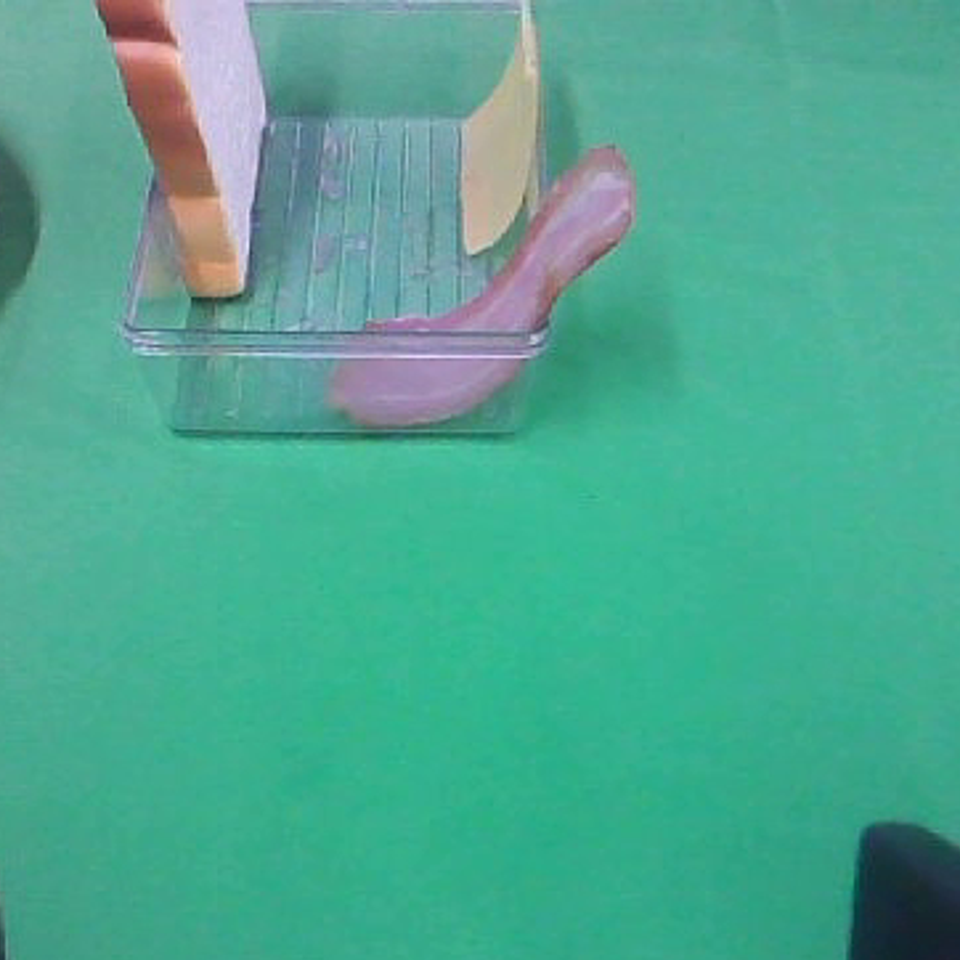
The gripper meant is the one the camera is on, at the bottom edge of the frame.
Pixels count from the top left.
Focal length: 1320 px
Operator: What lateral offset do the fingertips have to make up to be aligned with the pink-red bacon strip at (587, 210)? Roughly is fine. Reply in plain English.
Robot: About 57 millimeters to the right.
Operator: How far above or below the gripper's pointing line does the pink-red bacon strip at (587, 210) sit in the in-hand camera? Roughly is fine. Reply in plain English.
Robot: Nudge it 38 millimeters up.
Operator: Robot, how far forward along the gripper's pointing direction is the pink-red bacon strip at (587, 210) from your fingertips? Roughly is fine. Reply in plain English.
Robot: Close to 291 millimeters.
